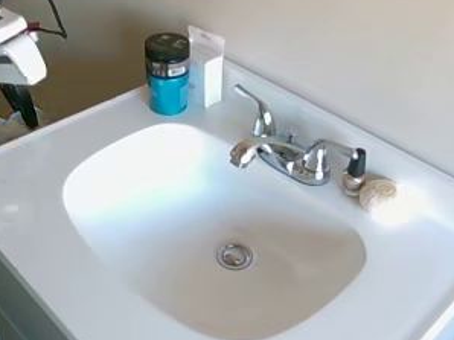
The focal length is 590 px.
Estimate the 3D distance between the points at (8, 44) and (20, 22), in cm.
4.3
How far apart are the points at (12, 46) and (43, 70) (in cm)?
6.1
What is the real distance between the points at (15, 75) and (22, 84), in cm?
5.8
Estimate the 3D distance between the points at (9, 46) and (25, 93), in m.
0.126
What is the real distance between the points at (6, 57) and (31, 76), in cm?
5.4
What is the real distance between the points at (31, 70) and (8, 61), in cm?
4.7
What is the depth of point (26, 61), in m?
0.931
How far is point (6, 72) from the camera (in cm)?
97.0
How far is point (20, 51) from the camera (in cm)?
92.5
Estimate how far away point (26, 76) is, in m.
0.937
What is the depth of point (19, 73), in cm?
94.8
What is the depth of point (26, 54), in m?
0.932
